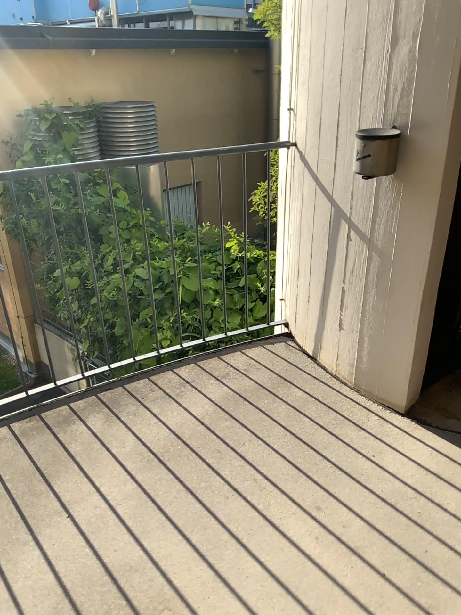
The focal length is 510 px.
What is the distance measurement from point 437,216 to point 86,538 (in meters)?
1.64

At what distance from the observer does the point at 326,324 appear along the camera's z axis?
2451 mm

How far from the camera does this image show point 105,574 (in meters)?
1.55

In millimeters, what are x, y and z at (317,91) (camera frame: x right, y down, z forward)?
(360, -902, 2148)

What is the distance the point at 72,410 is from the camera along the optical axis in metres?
2.25

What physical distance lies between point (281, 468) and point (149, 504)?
0.51 m

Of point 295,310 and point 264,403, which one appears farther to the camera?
point 295,310

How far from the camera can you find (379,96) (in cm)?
186

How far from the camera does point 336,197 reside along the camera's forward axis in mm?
2186

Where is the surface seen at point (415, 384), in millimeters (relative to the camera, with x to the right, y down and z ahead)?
(789, 337, 2189)

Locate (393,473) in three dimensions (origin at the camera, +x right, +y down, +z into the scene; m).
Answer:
(0.61, 0.63, 1.92)

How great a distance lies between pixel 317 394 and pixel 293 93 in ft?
4.53

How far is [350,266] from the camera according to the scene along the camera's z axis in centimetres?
221

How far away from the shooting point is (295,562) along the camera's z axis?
5.20 feet

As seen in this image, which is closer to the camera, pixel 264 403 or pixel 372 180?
pixel 372 180

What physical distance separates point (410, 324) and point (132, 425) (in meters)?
1.22

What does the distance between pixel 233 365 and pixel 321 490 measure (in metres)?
0.87

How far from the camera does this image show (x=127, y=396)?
2.36 metres

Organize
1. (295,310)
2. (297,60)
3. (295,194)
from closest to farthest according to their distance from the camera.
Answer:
(297,60), (295,194), (295,310)

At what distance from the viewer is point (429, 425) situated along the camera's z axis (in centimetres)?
215

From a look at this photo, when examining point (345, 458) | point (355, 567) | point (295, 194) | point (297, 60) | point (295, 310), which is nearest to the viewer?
point (355, 567)

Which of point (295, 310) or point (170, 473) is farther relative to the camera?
point (295, 310)

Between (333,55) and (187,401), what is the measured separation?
1.57m
